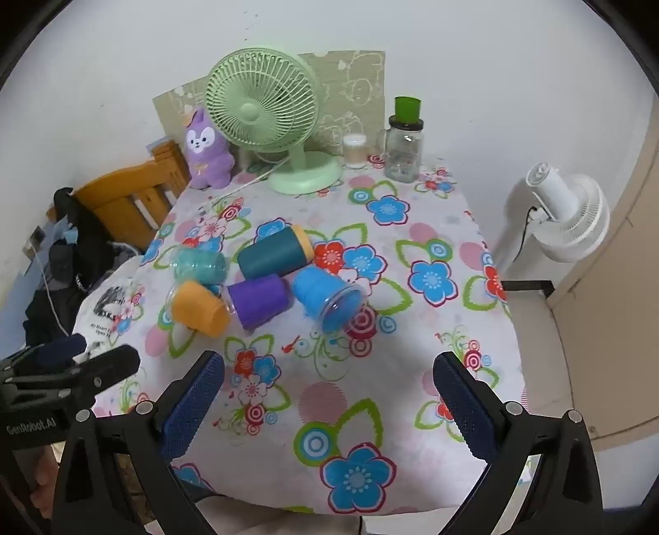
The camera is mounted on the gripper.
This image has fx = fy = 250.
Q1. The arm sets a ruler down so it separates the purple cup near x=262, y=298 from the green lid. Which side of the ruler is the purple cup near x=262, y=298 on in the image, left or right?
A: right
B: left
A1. B

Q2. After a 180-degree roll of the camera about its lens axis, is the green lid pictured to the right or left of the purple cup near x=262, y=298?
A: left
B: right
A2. A

